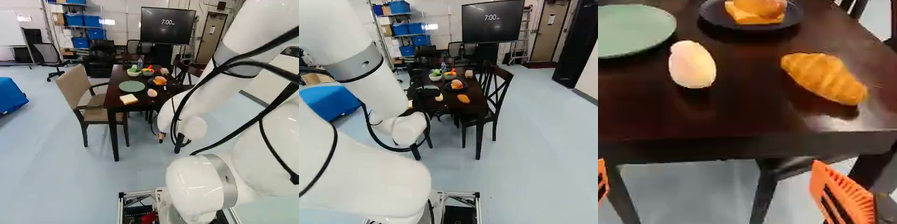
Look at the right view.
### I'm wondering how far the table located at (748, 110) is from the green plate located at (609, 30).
Looks like 36.2 centimeters.

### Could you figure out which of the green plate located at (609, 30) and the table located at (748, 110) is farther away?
The green plate is the farther one.

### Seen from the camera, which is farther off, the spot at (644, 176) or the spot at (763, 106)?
The spot at (644, 176), I'd say.

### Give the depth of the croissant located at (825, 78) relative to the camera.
The croissant located at (825, 78) sits about 38.9 centimeters away.

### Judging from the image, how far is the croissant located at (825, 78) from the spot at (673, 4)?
That's roughly 47.2 centimeters.

